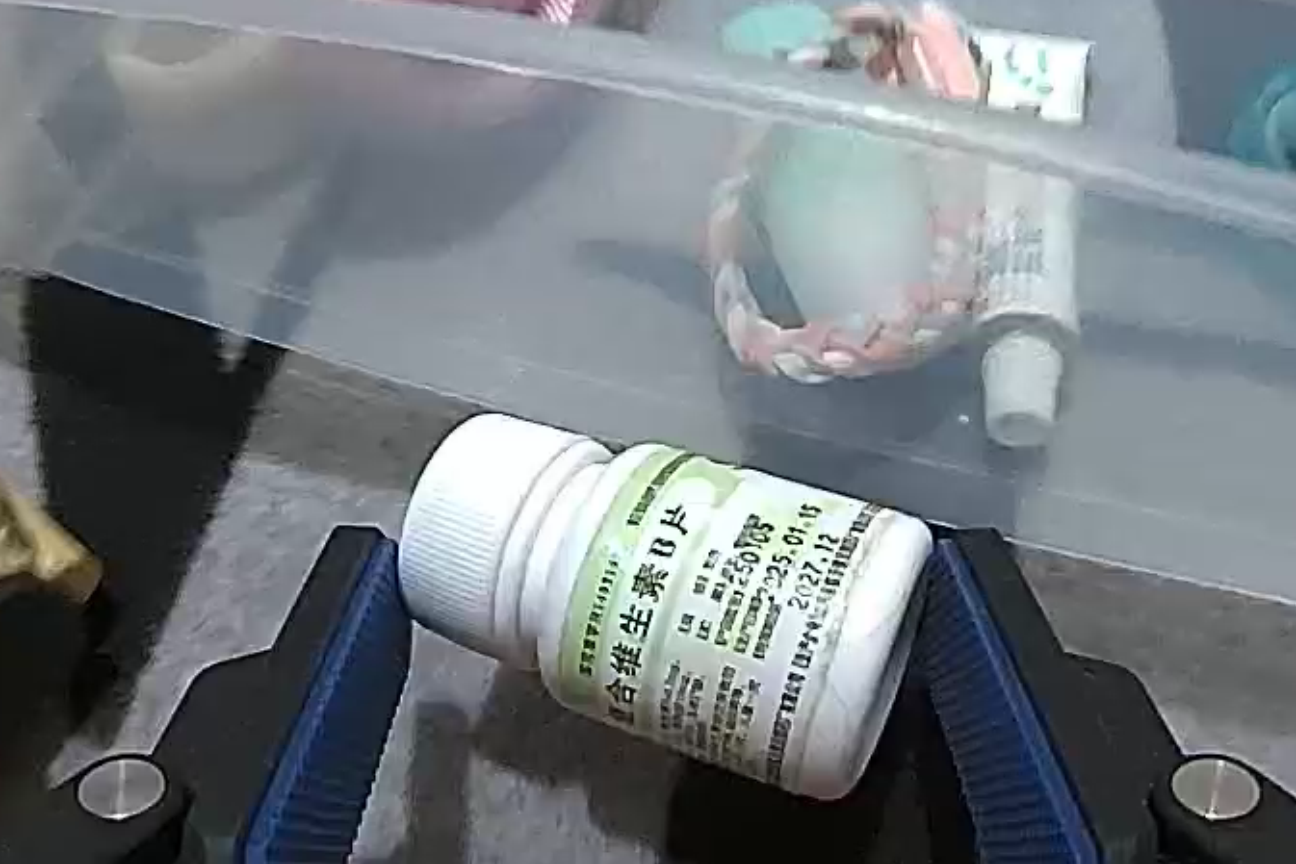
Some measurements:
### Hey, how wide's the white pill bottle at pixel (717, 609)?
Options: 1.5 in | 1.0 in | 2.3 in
1.0 in

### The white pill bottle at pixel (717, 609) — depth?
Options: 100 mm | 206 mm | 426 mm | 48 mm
100 mm

